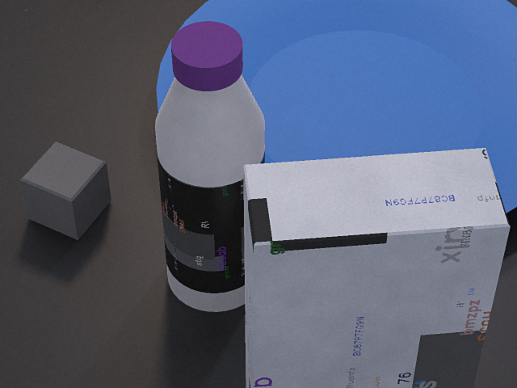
Q: camera to the bottle at (207,165) distance pls
(Unit: mm) Number only.
A: 537
Q: camera to the cube at (66,190) distance pls
(Unit: mm) Number only.
A: 626
Q: camera to the spot at (27,56) distance pls
(Unit: mm) Number only.
A: 742
Q: camera to the spot at (29,114) distance pls
(Unit: mm) Number only.
A: 709
Q: camera to the spot at (240,373) distance pls
(Unit: mm) Number only.
A: 589
Q: camera to the spot at (388,315) distance pls
(Unit: mm) Number only.
A: 460
Q: Compute the norm of the vector from the spot at (468,286) to the spot at (29,114). (Unit: mm) Number only.
A: 340
